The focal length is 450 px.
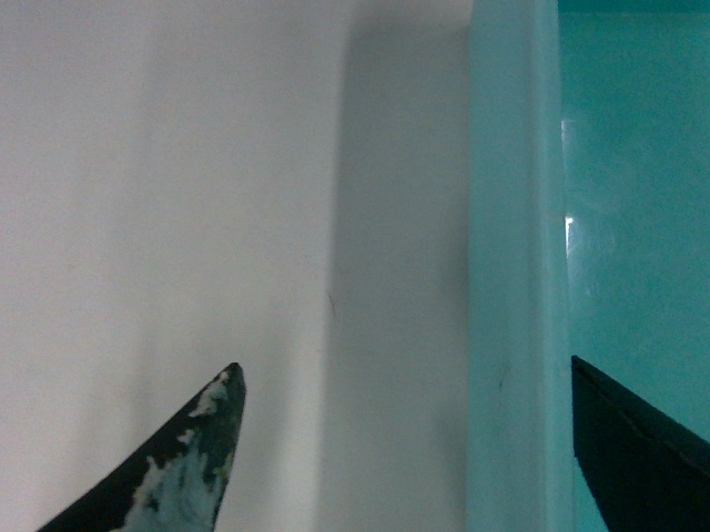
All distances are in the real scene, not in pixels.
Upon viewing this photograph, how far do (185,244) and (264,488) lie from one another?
8.7 cm

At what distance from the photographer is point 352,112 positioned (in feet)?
0.55

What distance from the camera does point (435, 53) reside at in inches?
6.80

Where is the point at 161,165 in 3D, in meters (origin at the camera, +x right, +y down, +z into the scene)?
(-0.074, -0.040, 0.163)

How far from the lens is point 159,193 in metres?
0.16

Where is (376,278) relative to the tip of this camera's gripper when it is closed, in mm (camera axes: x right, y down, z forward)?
(-5, -22, 58)

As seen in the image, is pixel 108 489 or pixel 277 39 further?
pixel 277 39

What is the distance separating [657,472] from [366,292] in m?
0.10

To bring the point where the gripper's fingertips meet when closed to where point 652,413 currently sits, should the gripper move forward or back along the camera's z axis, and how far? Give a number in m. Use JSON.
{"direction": "back", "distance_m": 0.023}

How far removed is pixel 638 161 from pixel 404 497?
0.14 meters

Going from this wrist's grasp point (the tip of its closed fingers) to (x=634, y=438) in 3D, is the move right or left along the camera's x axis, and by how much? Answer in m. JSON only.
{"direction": "right", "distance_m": 0.037}

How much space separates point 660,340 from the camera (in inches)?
5.96

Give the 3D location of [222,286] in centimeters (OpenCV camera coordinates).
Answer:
(-4.9, 0.3, 15.5)

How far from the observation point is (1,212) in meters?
0.16

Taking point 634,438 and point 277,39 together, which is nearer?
point 634,438

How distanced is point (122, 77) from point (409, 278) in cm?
13.4

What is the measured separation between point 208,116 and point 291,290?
0.07 meters

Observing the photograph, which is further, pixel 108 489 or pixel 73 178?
pixel 73 178

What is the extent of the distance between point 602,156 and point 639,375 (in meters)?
0.08

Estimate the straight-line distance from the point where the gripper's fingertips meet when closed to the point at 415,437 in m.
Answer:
0.06

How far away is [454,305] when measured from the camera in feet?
0.51

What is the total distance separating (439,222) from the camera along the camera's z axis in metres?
0.16

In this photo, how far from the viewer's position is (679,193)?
160mm

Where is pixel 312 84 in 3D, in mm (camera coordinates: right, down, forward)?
(-20, -73, 171)

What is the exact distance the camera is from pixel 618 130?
165 mm
